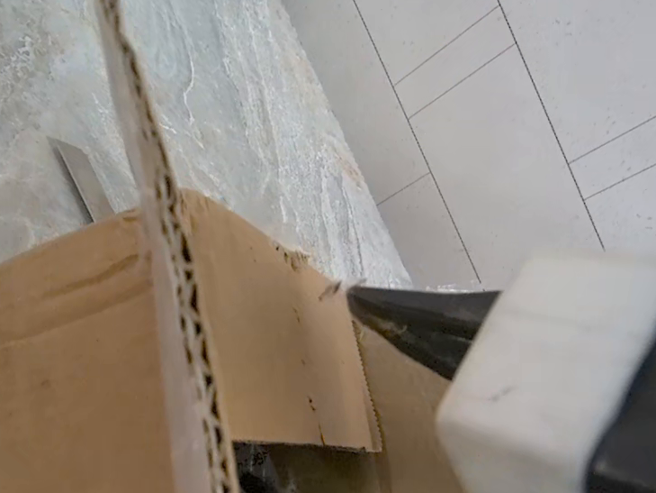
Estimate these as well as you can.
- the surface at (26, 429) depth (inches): 5
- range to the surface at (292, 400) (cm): 17
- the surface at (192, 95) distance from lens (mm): 515
